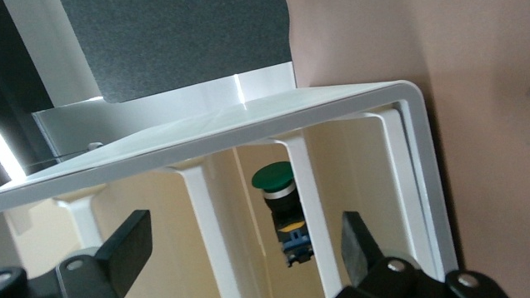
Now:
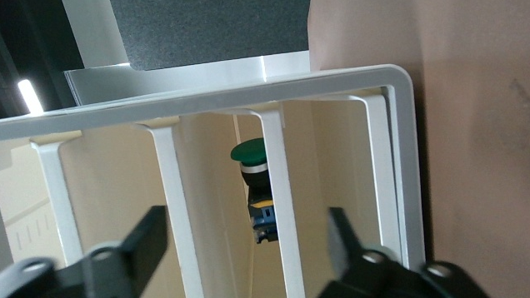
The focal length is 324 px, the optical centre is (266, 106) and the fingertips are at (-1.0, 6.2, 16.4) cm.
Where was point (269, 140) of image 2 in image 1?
[296, 164]
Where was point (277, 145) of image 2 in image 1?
[304, 168]
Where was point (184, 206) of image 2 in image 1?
[222, 243]
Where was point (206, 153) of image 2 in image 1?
[226, 185]
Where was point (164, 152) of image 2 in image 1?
[197, 192]
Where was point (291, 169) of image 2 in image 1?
[319, 189]
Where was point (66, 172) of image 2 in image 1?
[100, 226]
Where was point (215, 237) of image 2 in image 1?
[246, 268]
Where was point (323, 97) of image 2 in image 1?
[341, 118]
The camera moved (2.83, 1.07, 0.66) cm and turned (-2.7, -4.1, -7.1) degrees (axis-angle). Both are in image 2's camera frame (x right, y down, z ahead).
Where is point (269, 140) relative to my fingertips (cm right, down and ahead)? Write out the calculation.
In image 1: (296, 164)
Lens distortion: small
With the camera's turn undone = (296, 164) rotated by (2.7, 4.1, 7.1) degrees = (313, 154)
Shift in x = 313 - 269 = 44 px
Pixels from centre = 313 - 266 = 47 px
Depth = (focal length · move right - pixels from centre · move ahead) / shift = (324 · 2.83 - 47 · 0.66) / 44 = (916.92 - 31.02) / 44 = 885.9 / 44 = 20.1 cm
Right of the camera = (x - centre x) · depth / focal length = (269 - 266) · 20.1 / 324 = 0.2 cm
Down from the camera = (y - centre y) · depth / focal length = (140 - 106) · 20.1 / 324 = 2.1 cm
Offset = (right, down, depth) - fingertips = (0.2, 2.1, 20.1) - (-1.0, 6.2, 16.4) = (1.2, -4.1, 3.7) cm
Between the fingers? no
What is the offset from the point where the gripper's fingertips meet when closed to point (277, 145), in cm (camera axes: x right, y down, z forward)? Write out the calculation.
In image 1: (304, 168)
Lens distortion: small
With the camera's turn undone = (304, 168) rotated by (2.7, 4.1, 7.1) degrees = (320, 159)
Shift in x = 320 - 277 = 43 px
Pixels from centre = 320 - 266 = 54 px
Depth = (focal length · move right - pixels from centre · move ahead) / shift = (324 · 2.83 - 54 · 0.66) / 43 = (916.92 - 35.64) / 43 = 881.28 / 43 = 20.5 cm
Right of the camera = (x - centre x) · depth / focal length = (277 - 266) · 20.5 / 324 = 0.7 cm
Down from the camera = (y - centre y) · depth / focal length = (145 - 106) · 20.5 / 324 = 2.5 cm
Offset = (right, down, depth) - fingertips = (0.7, 2.5, 20.5) - (-1.0, 6.2, 16.4) = (1.7, -3.7, 4.1) cm
Between the fingers? no
